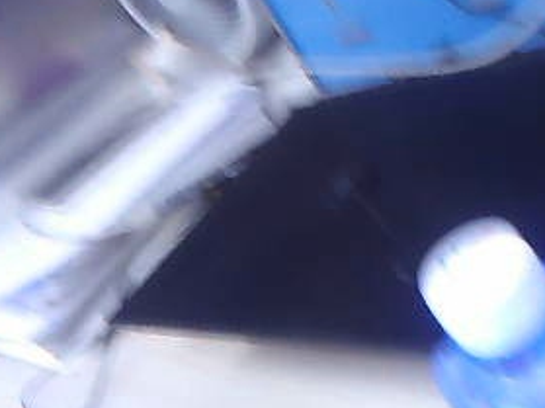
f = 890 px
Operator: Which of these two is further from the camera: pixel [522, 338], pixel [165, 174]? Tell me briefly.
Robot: The farther one is pixel [165, 174].
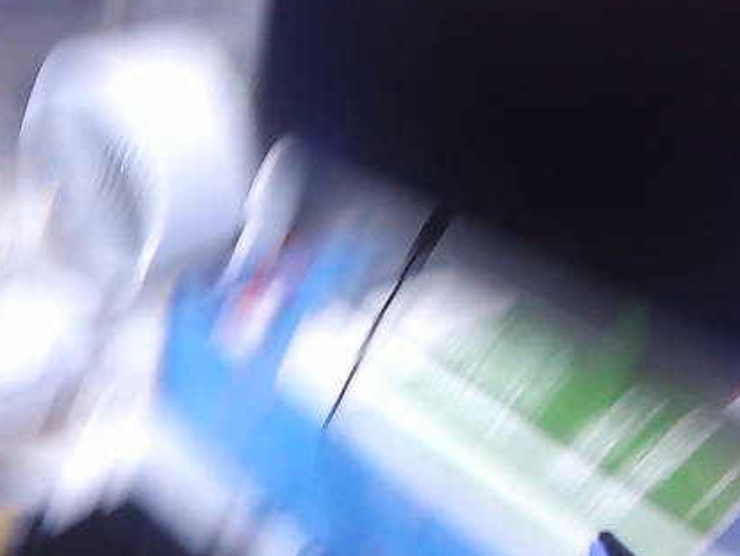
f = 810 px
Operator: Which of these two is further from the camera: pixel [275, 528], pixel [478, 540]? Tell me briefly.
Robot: The farther one is pixel [275, 528].
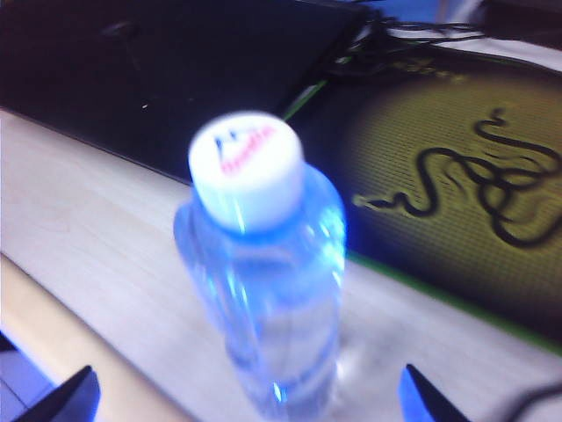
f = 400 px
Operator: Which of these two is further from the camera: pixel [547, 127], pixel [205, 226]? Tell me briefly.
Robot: The farther one is pixel [547, 127].
